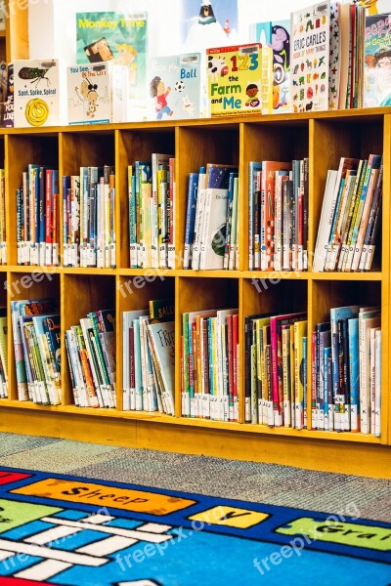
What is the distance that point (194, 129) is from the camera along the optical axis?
3.24m

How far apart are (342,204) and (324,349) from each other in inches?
18.4

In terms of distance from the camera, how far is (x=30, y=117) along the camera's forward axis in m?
3.61

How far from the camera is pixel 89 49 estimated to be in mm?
4141

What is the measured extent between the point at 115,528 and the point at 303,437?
2.86 ft

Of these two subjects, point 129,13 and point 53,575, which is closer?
point 53,575

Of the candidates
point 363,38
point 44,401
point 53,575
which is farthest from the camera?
point 44,401

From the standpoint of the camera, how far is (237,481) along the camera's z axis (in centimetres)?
289

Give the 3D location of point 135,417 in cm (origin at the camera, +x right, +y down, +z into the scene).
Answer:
(-22, 45, 331)

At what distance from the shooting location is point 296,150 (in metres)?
3.36

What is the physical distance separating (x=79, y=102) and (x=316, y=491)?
169cm

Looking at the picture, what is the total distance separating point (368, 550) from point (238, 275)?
1.16 meters

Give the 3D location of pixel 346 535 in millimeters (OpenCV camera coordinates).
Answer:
(381, 613, 2322)

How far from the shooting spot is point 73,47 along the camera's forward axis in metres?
4.19

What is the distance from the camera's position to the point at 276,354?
305 centimetres

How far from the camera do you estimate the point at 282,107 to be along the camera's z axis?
12.1ft

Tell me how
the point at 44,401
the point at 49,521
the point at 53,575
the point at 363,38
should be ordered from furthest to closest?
the point at 44,401 > the point at 363,38 > the point at 49,521 > the point at 53,575

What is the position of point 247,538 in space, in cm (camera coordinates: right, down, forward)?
(13, 62, 231)

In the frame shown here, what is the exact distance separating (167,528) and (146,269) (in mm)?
1143

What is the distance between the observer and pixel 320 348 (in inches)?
117

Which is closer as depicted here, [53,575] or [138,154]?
[53,575]

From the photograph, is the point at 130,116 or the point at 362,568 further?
the point at 130,116

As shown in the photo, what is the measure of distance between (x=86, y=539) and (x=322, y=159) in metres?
1.44
